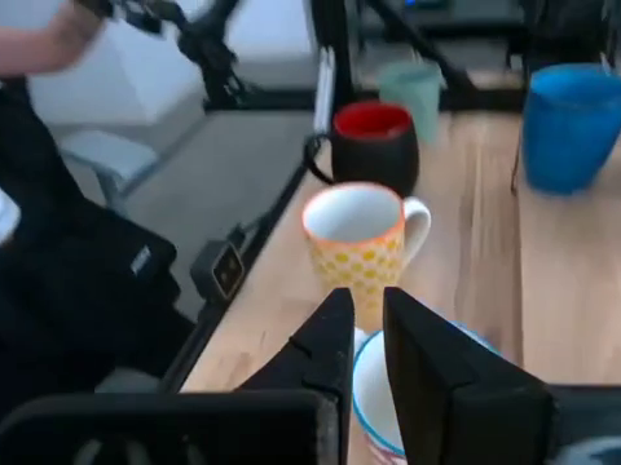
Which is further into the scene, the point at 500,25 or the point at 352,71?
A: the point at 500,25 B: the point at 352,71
A
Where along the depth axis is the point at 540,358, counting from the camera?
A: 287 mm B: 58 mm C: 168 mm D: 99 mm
A
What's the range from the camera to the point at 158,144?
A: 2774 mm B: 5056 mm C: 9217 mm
A
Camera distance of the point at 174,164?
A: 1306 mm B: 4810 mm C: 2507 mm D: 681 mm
C
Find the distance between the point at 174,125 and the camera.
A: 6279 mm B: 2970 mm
B
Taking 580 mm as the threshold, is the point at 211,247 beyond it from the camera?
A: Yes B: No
B
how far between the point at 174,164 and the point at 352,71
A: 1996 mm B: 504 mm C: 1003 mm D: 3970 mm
A
